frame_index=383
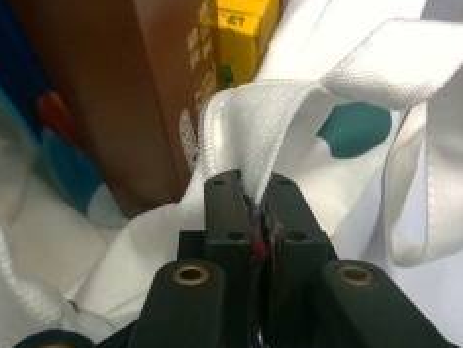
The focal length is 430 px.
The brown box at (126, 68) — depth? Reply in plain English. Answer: Approximately 14.4 centimetres.
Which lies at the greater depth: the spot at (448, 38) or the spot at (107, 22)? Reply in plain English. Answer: The spot at (107, 22) is further away.
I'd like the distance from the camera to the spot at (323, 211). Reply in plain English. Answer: 24.1 centimetres from the camera.
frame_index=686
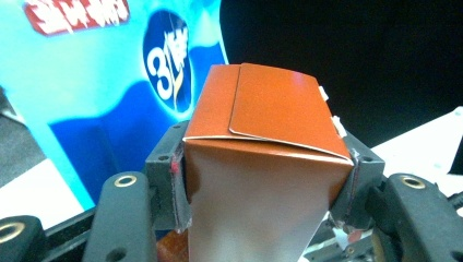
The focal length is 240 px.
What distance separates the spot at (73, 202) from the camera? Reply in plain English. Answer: Its depth is about 29.1 centimetres.
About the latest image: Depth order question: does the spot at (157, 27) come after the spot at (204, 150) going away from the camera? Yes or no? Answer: yes
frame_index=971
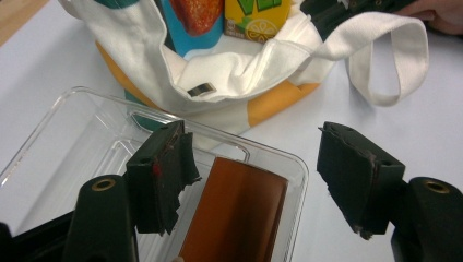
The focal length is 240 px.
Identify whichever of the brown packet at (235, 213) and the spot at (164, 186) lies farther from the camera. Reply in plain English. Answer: Looks like the brown packet at (235, 213).
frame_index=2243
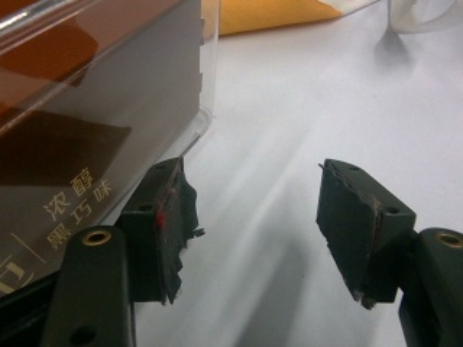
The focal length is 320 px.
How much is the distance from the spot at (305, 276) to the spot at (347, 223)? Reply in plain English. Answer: 4.0 centimetres or so.
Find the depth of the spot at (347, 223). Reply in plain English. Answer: Approximately 7.9 centimetres.
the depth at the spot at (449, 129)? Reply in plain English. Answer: Maybe 16.1 centimetres.
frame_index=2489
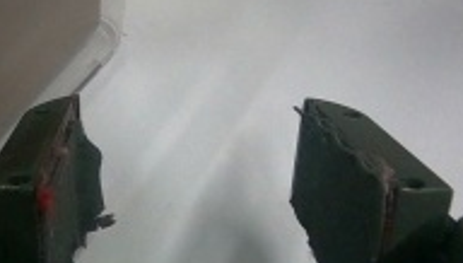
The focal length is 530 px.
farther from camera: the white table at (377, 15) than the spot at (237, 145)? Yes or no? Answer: yes
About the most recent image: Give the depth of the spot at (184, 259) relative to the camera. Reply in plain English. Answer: Depth: 11.6 centimetres.
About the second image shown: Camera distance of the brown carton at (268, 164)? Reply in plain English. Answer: About 7.6 centimetres from the camera.
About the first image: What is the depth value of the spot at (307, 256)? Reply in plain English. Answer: Looks like 8.0 centimetres.
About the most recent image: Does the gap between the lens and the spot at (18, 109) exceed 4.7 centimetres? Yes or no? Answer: yes
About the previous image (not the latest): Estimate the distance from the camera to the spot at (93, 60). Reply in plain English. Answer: 7.0 centimetres, roughly.
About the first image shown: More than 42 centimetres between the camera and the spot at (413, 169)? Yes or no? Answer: no
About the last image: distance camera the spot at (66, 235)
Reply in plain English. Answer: About 7.8 centimetres.
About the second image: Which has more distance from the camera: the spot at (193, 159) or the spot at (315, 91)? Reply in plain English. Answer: The farther one is the spot at (315, 91).
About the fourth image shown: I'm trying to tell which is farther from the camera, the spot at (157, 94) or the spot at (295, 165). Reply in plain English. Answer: The spot at (295, 165) is the more distant one.
